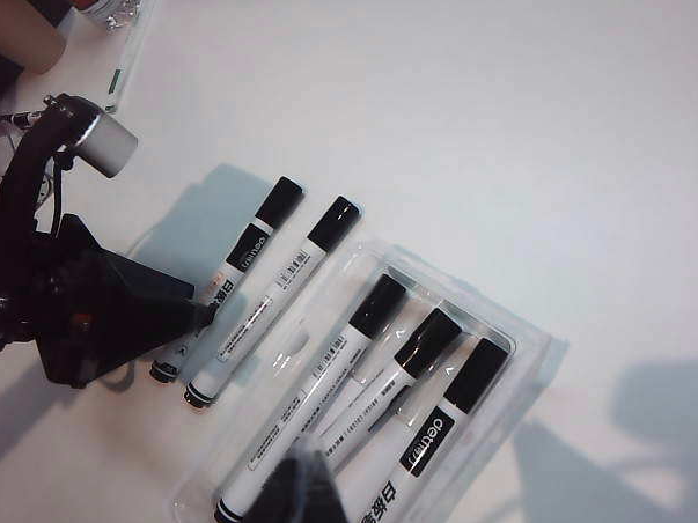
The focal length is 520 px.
Prompt: Which is nearest the camera out of pixel (412,116) and pixel (431,270)?
Response: Pixel (431,270) is closer to the camera.

Prompt: Let me check the distance from pixel (412,116) to pixel (60,508). No need to be exact.
Response: The distance is about 321 millimetres.

Prompt: Say whether pixel (381,383) sits closer to the lens than pixel (374,172) does.
Response: yes

Prompt: Where along the depth axis is pixel (659,407), counting from the camera? No need to be exact.
Response: Estimated at 202 millimetres.

Prompt: Is it more than 140 millimetres from the camera to pixel (60,508)?
Response: yes

Prompt: what depth is pixel (512,459) at
No need to be exact.
Response: It's roughly 219 millimetres from the lens.

